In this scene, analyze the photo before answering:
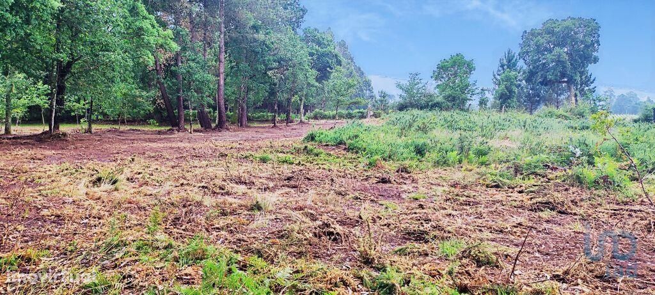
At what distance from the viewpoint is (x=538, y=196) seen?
4.53 meters

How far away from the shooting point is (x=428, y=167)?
670cm

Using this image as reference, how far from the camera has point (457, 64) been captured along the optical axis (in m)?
37.3

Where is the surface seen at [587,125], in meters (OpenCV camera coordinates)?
(12.31, -1.06, 15.03)

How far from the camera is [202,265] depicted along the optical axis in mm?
2227

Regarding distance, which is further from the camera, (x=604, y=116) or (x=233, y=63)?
(x=233, y=63)

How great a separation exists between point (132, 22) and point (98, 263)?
11.2m

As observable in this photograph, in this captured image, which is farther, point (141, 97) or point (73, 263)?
point (141, 97)

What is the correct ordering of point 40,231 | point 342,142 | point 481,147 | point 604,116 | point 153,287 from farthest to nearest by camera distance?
point 342,142
point 481,147
point 604,116
point 40,231
point 153,287

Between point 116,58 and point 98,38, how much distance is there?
0.69m

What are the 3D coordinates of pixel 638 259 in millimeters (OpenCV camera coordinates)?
(2464, 888, 2520)

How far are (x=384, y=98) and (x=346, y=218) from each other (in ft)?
134

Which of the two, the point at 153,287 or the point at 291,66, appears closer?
the point at 153,287

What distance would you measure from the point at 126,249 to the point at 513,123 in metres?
15.1

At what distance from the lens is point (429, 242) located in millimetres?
2830

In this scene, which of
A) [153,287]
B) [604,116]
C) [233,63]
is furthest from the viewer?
[233,63]

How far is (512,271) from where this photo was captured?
211 centimetres

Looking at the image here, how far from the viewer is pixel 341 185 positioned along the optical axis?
506 cm

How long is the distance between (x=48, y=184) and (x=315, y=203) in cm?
363

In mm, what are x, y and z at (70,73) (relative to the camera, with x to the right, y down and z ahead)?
(-8071, -2326, 9953)

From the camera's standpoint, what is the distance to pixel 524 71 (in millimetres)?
47062

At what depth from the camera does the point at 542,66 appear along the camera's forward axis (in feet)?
143

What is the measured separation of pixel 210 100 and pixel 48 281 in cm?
1567
